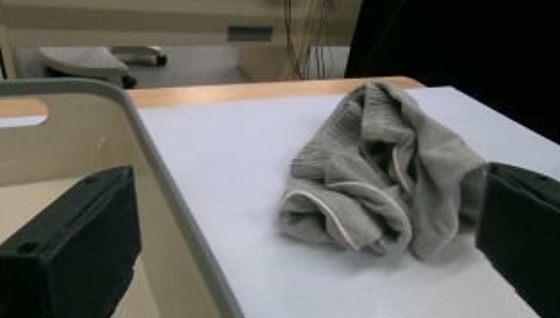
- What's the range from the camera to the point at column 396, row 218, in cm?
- approx. 30.9 cm
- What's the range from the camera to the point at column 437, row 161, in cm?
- approx. 32.0 cm
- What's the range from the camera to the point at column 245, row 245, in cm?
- approx. 30.8 cm
